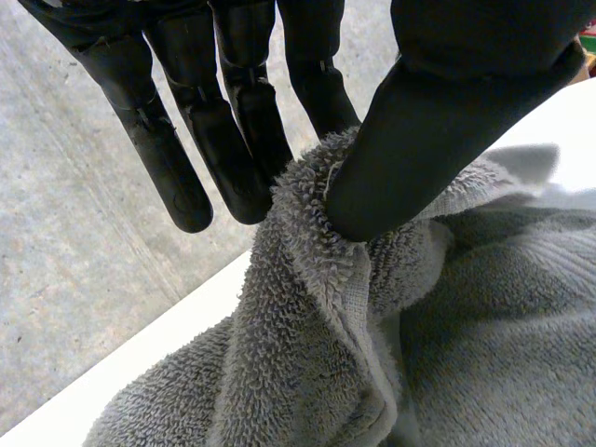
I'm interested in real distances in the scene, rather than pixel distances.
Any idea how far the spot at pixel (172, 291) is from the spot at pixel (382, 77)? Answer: About 78.2 centimeters
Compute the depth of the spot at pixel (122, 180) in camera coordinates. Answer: About 61.7 centimeters
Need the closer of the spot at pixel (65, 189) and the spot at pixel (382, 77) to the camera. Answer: The spot at pixel (65, 189)
